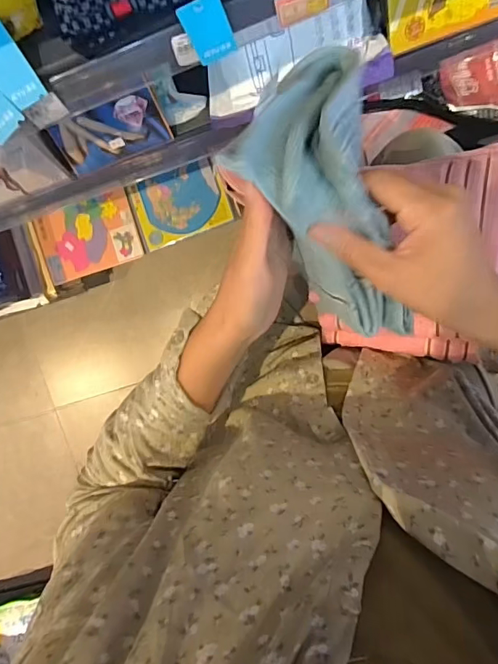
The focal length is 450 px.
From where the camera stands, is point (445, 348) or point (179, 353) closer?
point (179, 353)

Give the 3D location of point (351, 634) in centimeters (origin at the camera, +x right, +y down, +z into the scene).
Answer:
(5.1, 15.2, 22.4)

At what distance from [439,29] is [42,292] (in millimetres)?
954

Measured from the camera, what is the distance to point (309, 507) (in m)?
0.31

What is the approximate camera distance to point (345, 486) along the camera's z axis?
0.32 metres

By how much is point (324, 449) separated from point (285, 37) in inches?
21.40

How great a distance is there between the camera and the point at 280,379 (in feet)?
1.58

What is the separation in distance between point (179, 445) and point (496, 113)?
0.90 metres

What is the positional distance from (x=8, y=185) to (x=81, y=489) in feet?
1.75

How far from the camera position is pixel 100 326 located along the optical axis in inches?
52.77

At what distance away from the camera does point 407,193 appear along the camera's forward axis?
10.26 inches

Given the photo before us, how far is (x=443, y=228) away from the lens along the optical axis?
25.8 cm

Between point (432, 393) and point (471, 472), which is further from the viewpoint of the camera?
point (432, 393)

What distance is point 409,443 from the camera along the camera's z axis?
0.39 meters

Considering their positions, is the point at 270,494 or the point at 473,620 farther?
the point at 270,494

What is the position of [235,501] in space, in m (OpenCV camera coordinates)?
(-0.010, 0.122, 0.324)

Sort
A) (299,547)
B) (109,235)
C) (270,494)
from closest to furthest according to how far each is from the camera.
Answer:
(299,547) → (270,494) → (109,235)

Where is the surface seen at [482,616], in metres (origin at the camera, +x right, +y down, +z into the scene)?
(0.124, 0.151, 0.237)

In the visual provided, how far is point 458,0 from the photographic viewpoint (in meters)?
0.60

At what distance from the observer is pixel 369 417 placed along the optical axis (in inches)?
17.11

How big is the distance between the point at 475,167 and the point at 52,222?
945mm

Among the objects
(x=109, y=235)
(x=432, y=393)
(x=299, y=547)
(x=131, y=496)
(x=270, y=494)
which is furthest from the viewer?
(x=109, y=235)

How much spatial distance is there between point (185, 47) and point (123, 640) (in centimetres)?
49.8
